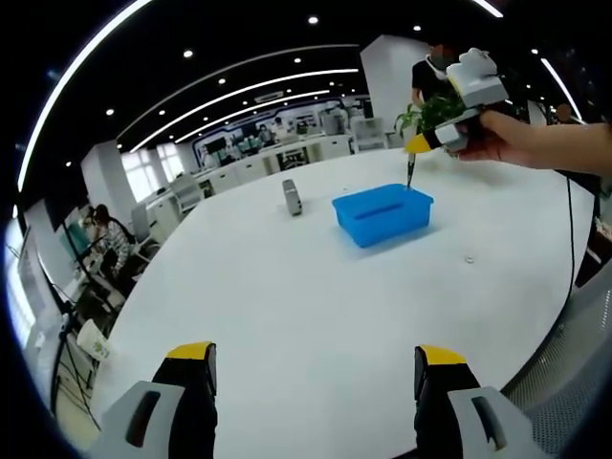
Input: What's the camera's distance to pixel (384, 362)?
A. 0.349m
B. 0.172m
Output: B.
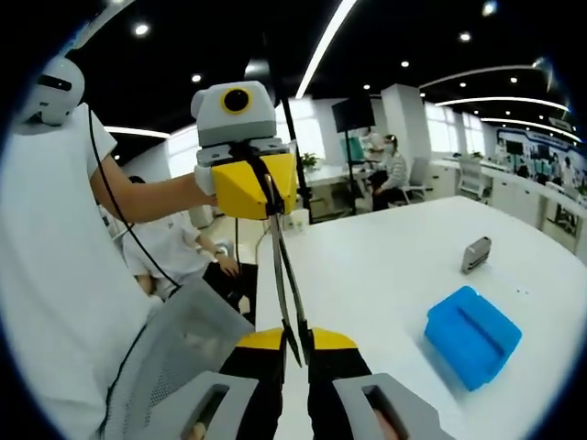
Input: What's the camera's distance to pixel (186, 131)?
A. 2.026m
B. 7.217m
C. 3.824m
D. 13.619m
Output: C.
